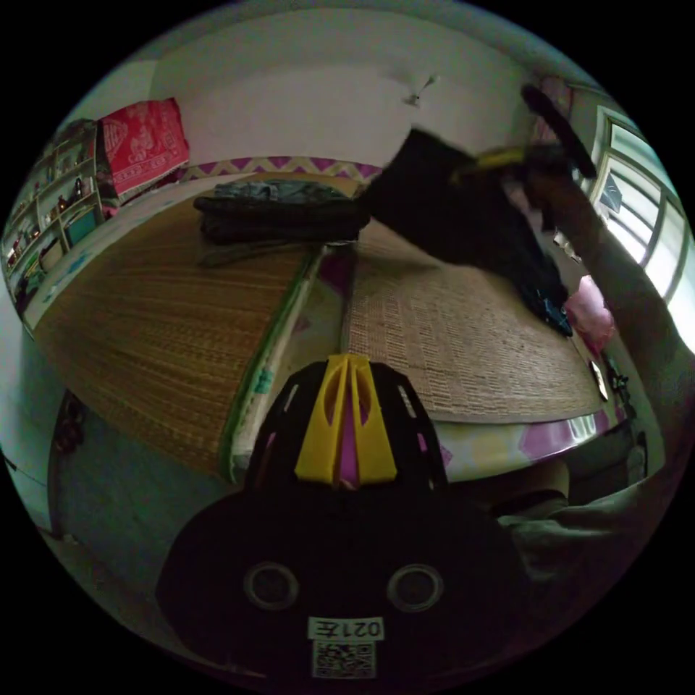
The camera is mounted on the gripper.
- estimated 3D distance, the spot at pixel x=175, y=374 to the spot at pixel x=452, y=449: 46.1 centimeters
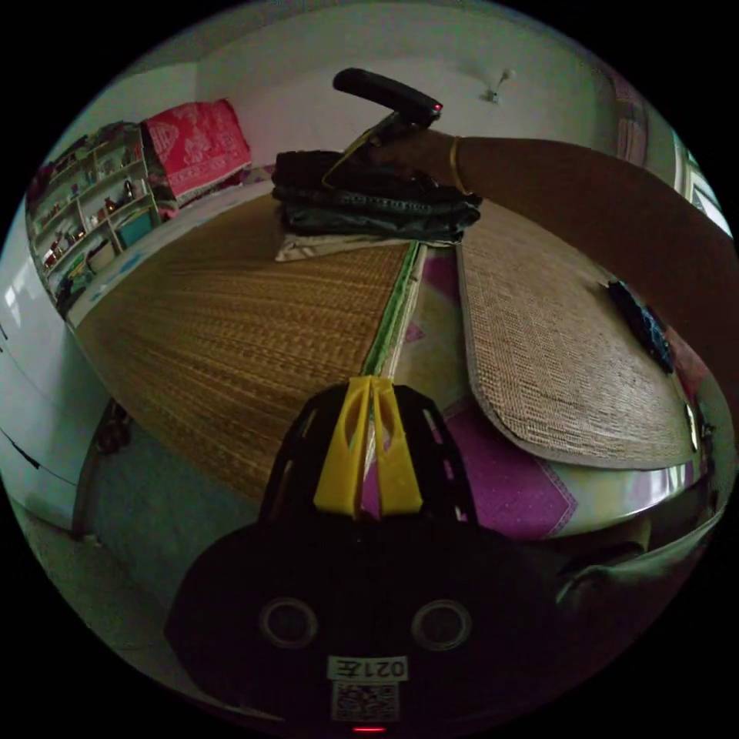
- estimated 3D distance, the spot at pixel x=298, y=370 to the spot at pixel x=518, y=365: 32.2 centimeters
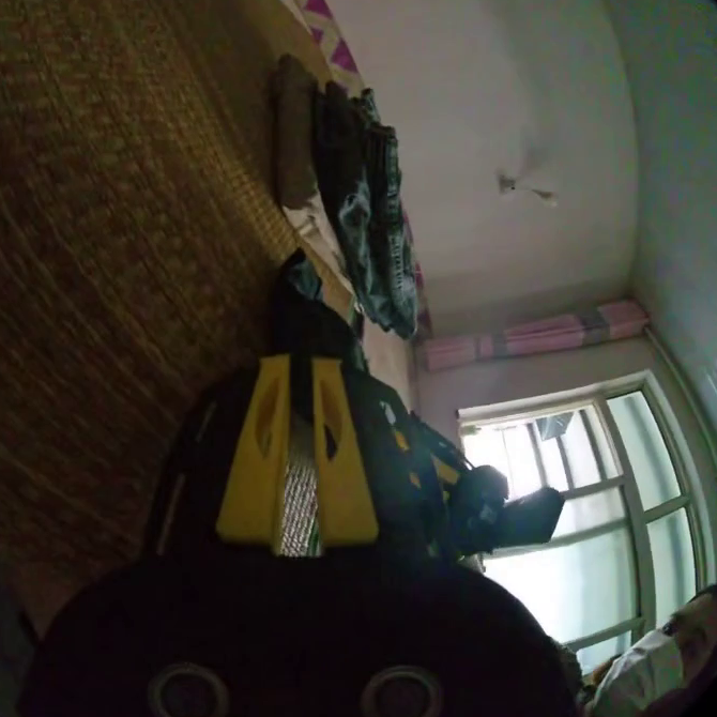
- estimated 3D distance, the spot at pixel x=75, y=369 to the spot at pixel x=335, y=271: 46.2 centimeters
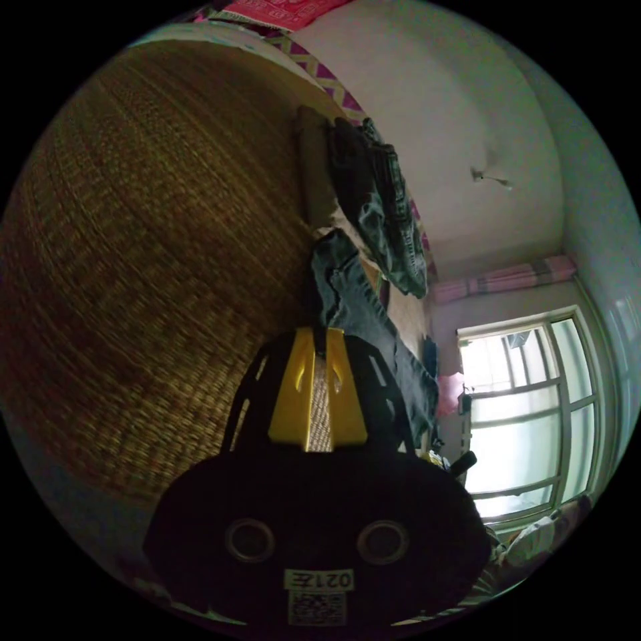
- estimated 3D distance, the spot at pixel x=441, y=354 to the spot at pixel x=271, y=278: 243.5 centimeters
